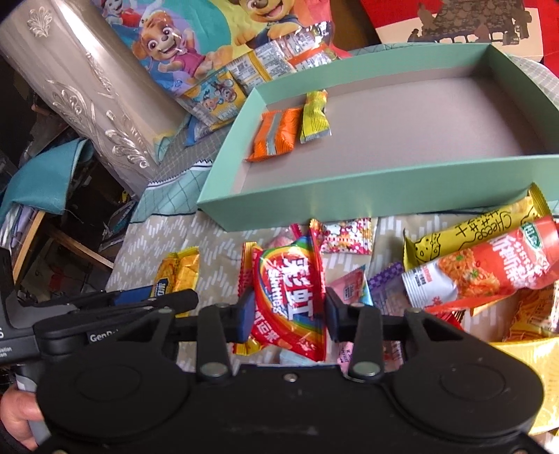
1. Which is the closer of the two, the surface at (362, 160) or the surface at (133, 386)?
surface at (133, 386)
2. What's the z-distance of the surface at (451, 210) from the camera? I need it in millimeters.
196
3. Is the surface at (283, 298) at a shallower depth than the surface at (143, 332)? Write 1 for yes and 0 for no.
0
4. How far away from the viewer does the surface at (352, 277) sit? I need it in millimeters.
190
5. The surface at (477, 163): less than 300 mm from camera? Write 1 for yes and 0 for no.
1
